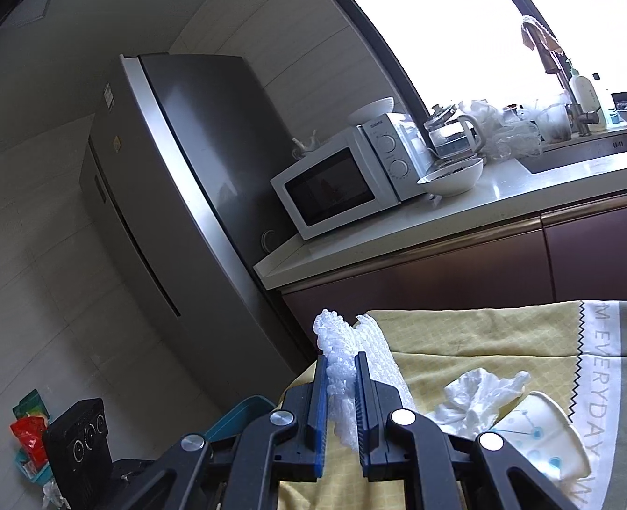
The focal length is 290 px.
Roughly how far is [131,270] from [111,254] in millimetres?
240

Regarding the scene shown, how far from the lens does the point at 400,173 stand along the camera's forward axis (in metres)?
0.726

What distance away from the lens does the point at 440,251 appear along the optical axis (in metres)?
0.549

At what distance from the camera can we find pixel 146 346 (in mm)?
1338

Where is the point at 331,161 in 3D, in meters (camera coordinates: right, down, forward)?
(0.048, -0.272, 0.799)

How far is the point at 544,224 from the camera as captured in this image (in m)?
0.409

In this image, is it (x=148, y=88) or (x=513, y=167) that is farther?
(x=148, y=88)

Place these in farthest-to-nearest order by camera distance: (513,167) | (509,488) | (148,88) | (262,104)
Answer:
(262,104), (148,88), (513,167), (509,488)

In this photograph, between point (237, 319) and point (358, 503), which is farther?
point (237, 319)

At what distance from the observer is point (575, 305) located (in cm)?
21.9

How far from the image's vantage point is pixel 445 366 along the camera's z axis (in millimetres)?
285

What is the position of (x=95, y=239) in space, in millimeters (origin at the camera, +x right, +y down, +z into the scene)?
(-1228, -132, 1268)

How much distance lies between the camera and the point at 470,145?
82.4 centimetres

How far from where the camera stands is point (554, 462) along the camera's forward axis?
97mm

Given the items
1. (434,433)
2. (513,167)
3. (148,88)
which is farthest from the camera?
(148,88)

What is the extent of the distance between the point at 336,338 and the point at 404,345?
264 mm

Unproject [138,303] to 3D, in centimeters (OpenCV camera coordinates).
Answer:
(-97.8, 23.2, 136.0)

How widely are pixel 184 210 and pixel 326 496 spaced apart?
776 mm

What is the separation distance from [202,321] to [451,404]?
977 millimetres

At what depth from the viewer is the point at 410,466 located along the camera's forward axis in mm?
55

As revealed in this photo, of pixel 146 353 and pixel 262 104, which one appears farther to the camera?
pixel 146 353

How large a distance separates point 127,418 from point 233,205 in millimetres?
1255

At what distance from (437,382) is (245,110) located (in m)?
1.152
